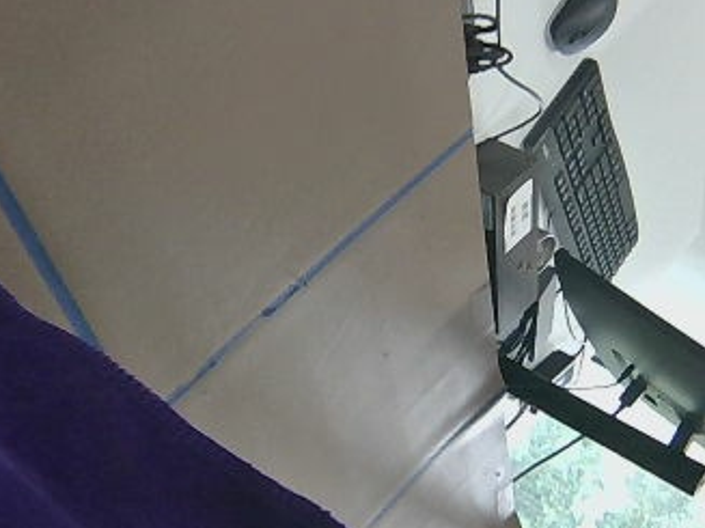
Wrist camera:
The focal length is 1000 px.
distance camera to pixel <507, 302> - 48 inches
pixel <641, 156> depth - 59 inches
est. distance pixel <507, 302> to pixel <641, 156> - 17 inches
